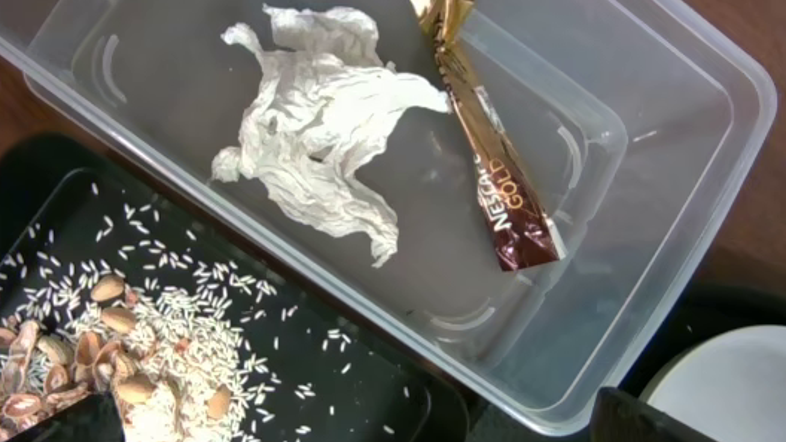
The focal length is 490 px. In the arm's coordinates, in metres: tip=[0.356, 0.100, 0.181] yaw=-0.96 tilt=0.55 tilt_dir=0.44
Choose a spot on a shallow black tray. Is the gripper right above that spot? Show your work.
Shallow black tray: at (36, 194)
Spot straight below the gripper: (324, 332)
Error right in the picture ≈ -0.160 m
Error up in the picture ≈ 0.075 m
Picture right, in the arm's axes = (cos(yaw), sin(yaw)) = (cos(-0.96), sin(-0.96)) = (0.574, -0.819)
Picture up, in the arm's axes = (-sin(yaw), cos(yaw)) = (0.819, 0.574)
Move = error right · picture right + error up · picture up = -0.160 · (0.574, -0.819) + 0.075 · (0.819, 0.574) = (-0.030, 0.174) m
Goal = tip + move = (0.356, 0.100) + (-0.030, 0.174) = (0.326, 0.274) m
Length of the move = √((-0.030)² + 0.174²) = 0.177 m
Lined up (within 0.02 m)? 0.177 ≥ 0.02, so no
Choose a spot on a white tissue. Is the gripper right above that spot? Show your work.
White tissue: at (334, 100)
Spot straight below the gripper: (324, 332)
Error right in the picture ≈ 0.002 m
Error up in the picture ≈ 0.120 m
Picture right, in the arm's axes = (cos(yaw), sin(yaw)) = (cos(-0.96), sin(-0.96)) = (0.574, -0.819)
Picture up, in the arm's axes = (-sin(yaw), cos(yaw)) = (0.819, 0.574)
Move = error right · picture right + error up · picture up = 0.002 · (0.574, -0.819) + 0.120 · (0.819, 0.574) = (0.099, 0.067) m
Goal = tip + move = (0.356, 0.100) + (0.099, 0.067) = (0.455, 0.167) m
Length of the move = √(0.099² + 0.067²) = 0.120 m
Lined up (within 0.02 m)? 0.120 ≥ 0.02, so no
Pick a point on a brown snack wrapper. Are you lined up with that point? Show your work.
Brown snack wrapper: at (529, 246)
Spot straight below the gripper: (324, 332)
Error right in the picture ≈ 0.113 m
Error up in the picture ≈ 0.050 m
Picture right, in the arm's axes = (cos(yaw), sin(yaw)) = (cos(-0.96), sin(-0.96)) = (0.574, -0.819)
Picture up, in the arm's axes = (-sin(yaw), cos(yaw)) = (0.819, 0.574)
Move = error right · picture right + error up · picture up = 0.113 · (0.574, -0.819) + 0.050 · (0.819, 0.574) = (0.106, -0.064) m
Goal = tip + move = (0.356, 0.100) + (0.106, -0.064) = (0.462, 0.036) m
Length of the move = √(0.106² + (-0.064)²) = 0.124 m
Lined up (within 0.02 m)? 0.124 ≥ 0.02, so no
